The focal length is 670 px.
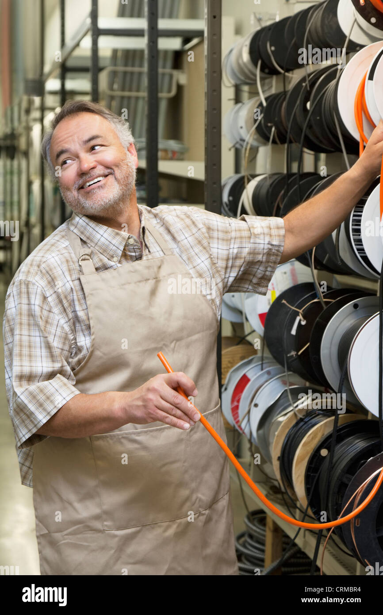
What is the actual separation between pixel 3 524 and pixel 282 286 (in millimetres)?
1928

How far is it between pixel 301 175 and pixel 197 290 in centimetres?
83

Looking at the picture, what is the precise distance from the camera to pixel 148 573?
1620mm

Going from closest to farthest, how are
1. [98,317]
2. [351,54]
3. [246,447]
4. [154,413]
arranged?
[154,413] < [98,317] < [351,54] < [246,447]

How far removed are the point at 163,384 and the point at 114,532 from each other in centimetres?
52

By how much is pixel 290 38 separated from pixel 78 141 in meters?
1.12

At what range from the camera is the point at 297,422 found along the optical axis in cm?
220

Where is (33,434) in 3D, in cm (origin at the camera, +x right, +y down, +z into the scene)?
(-36, 29, 155)

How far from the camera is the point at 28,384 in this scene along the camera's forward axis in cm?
149

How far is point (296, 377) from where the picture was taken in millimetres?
2576

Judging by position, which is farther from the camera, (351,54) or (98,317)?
(351,54)

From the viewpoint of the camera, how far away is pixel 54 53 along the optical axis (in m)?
6.58

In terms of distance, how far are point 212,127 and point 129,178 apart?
1.91 feet

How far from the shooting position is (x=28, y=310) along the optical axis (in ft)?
5.01

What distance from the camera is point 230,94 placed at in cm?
392

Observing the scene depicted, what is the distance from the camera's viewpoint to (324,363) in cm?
198

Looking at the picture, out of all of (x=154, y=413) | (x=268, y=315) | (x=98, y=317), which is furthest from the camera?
(x=268, y=315)

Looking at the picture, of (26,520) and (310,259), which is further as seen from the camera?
(26,520)

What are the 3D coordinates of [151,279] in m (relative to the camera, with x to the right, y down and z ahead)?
(-0.10, -0.07, 1.65)

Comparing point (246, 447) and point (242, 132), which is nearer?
point (242, 132)

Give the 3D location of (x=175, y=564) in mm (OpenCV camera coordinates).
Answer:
(-40, 630, 1648)

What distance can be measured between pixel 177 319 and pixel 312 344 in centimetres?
56
